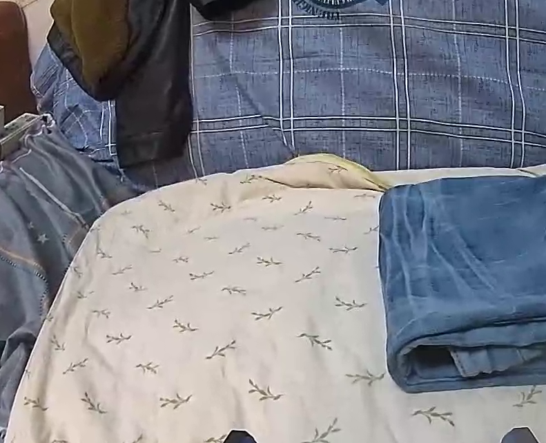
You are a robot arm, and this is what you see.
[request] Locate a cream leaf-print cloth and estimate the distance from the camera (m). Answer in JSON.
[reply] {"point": [262, 335], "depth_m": 0.328}
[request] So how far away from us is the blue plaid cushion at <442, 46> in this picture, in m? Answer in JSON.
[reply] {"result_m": 0.503}
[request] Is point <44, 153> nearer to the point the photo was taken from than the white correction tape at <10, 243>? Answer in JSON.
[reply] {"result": null}
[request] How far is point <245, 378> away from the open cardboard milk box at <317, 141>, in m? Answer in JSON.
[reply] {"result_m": null}
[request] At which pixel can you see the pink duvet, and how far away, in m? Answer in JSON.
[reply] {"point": null, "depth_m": null}
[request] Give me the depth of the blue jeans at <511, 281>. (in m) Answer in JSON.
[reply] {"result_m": 0.254}
